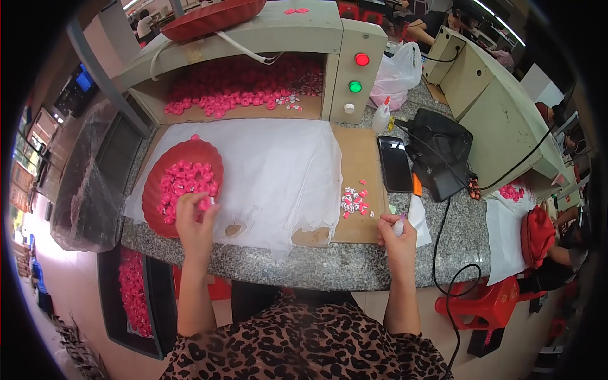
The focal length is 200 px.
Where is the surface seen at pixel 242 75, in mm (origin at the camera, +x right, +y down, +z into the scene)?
(-214, -425, 504)

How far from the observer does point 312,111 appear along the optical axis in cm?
48.8

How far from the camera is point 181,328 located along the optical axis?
27.1 cm

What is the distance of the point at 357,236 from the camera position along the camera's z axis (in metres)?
0.401

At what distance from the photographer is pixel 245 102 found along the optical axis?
479mm

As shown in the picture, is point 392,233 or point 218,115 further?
point 218,115

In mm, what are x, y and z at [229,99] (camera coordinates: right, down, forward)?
(-234, -318, 481)

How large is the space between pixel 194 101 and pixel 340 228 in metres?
0.599

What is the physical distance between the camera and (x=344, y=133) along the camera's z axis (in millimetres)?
477

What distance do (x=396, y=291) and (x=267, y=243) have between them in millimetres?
280

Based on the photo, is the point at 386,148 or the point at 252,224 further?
the point at 386,148

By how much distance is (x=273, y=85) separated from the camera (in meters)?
0.493

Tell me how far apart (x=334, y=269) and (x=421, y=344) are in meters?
0.243

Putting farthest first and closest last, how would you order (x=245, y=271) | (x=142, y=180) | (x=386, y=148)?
(x=386, y=148)
(x=142, y=180)
(x=245, y=271)

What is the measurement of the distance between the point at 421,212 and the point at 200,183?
0.512 m

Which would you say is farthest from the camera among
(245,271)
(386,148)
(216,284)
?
(386,148)

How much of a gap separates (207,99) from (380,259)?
0.665m

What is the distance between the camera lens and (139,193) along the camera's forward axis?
0.424 metres

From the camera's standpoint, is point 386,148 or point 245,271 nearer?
point 245,271

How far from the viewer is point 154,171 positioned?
0.406 metres

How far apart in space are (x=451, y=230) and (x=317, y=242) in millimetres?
361

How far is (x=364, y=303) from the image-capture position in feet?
3.387

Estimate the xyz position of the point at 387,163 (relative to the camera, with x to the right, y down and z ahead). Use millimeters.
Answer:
(738, -396, 1655)
